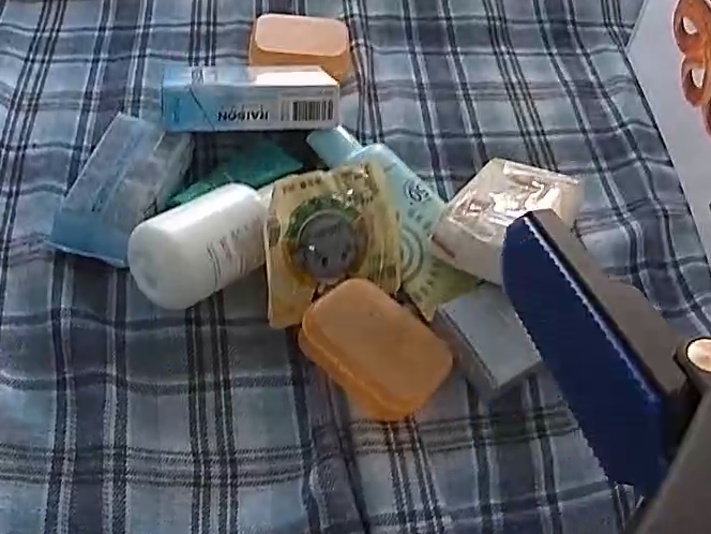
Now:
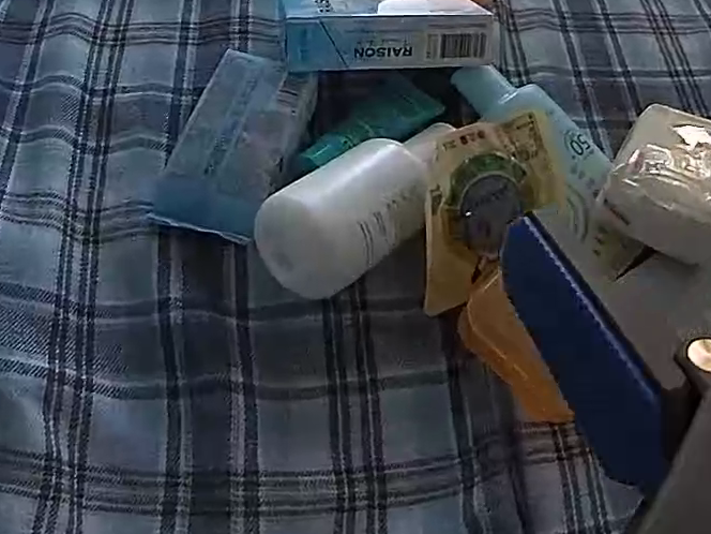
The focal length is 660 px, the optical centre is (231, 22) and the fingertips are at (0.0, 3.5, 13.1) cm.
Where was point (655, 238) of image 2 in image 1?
[478, 269]
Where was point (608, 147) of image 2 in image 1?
[450, 196]
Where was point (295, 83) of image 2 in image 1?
[170, 140]
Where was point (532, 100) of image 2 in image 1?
[375, 155]
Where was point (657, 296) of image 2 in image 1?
[488, 318]
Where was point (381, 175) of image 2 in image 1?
[231, 212]
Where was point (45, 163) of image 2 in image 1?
out of view
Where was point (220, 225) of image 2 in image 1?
[103, 252]
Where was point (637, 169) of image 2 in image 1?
[461, 211]
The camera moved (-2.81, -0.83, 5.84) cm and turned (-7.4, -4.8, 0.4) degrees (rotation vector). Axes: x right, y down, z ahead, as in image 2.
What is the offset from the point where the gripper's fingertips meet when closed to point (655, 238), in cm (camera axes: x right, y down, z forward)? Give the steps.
Same point in image 1: (478, 269)
Lens distortion: too large to triangulate
Depth by eye ≈ 19.6 cm
Right of the camera ≈ 15.6 cm
Down from the camera ≈ 7.9 cm
From the fingertips = (right, down, depth) - fingertips = (15.6, 7.9, 19.6) - (0.0, 3.5, 13.1) = (15.6, 4.4, 6.5) cm
Between the fingers? no
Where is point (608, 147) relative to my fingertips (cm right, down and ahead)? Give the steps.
Same point in image 1: (450, 196)
Lens distortion: too large to triangulate
Depth by eye ≈ 25.6 cm
Right of the camera ≈ 16.8 cm
Down from the camera ≈ 5.6 cm
From the fingertips = (right, down, depth) - fingertips = (16.8, 5.6, 25.6) - (0.0, 3.5, 13.1) = (16.8, 2.1, 12.5) cm
Between the fingers? no
